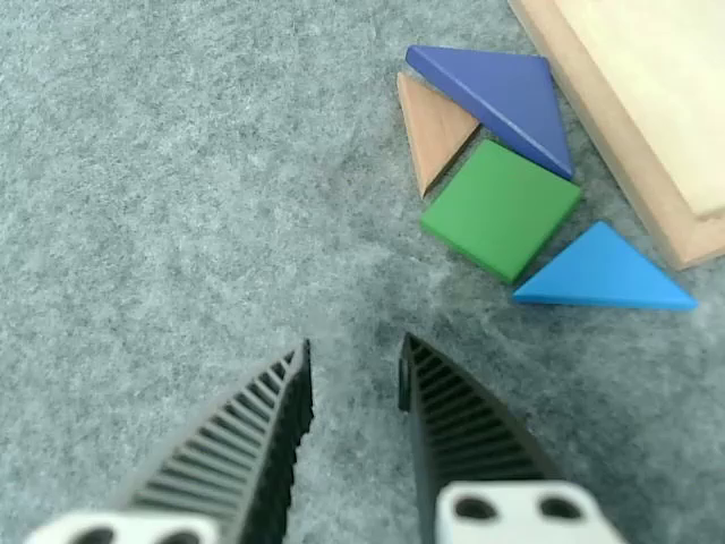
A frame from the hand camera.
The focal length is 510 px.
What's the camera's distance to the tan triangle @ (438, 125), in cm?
About 16.5 cm
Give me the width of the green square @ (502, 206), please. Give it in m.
About 0.032 m
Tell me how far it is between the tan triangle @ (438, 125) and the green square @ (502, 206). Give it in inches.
About 1.4 in
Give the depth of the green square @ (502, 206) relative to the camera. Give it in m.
About 0.149 m
